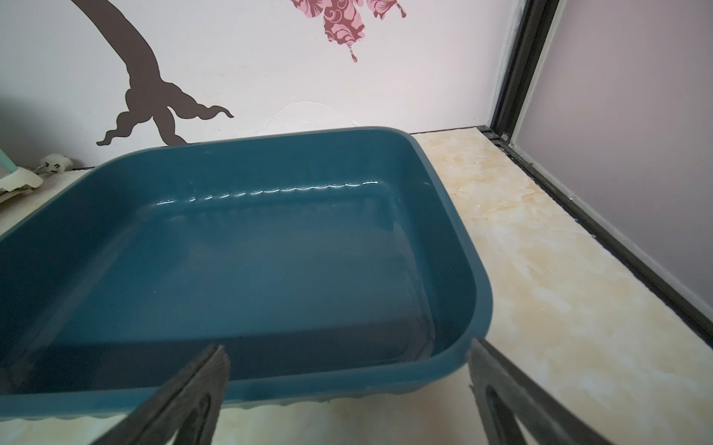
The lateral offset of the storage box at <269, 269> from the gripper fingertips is 7.8 centimetres to the left.
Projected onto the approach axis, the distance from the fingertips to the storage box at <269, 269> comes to 13.1 centimetres.
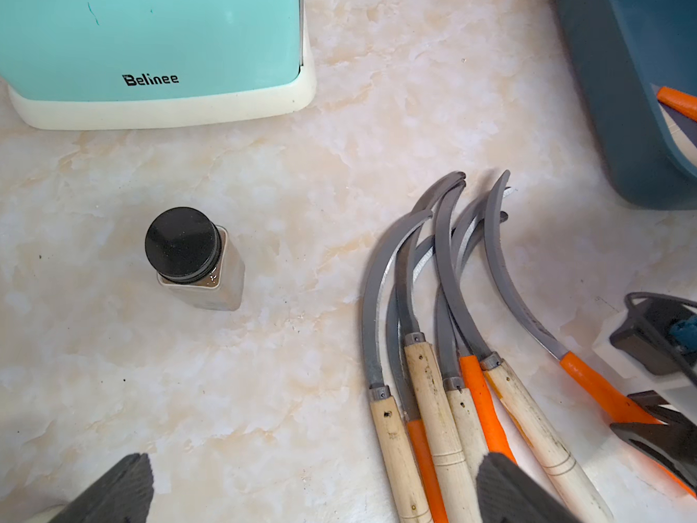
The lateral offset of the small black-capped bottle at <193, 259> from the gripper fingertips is 6.8 centimetres to the left.
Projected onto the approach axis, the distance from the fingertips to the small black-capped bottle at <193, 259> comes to 12.5 centimetres.
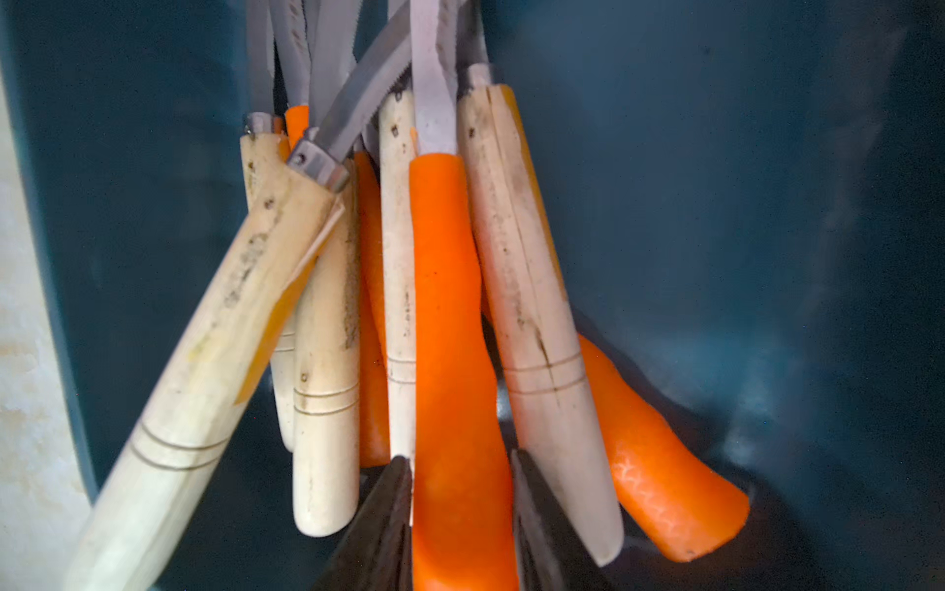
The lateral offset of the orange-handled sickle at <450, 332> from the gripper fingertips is 0.4 centimetres to the left.
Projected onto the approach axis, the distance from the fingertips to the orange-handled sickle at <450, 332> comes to 1.1 centimetres.
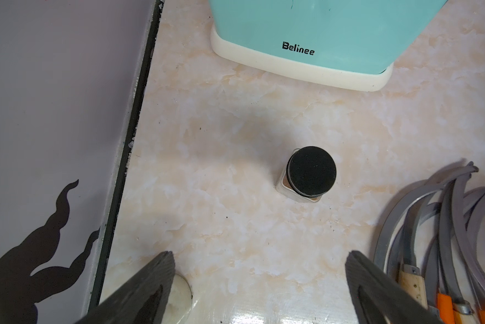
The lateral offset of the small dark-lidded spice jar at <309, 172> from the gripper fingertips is 4.6 centimetres to the right.
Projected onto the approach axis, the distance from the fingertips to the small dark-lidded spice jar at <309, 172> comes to 7.7 centimetres.
